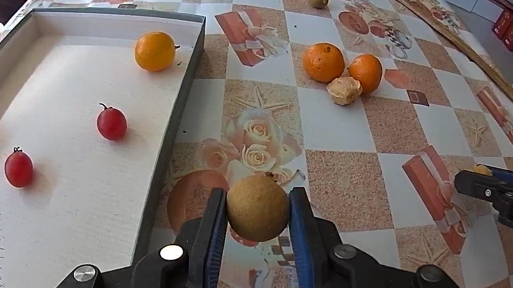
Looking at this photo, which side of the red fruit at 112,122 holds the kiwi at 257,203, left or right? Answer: right
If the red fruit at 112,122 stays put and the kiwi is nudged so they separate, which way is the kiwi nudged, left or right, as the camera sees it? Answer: right
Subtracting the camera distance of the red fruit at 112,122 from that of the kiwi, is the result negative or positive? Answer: negative
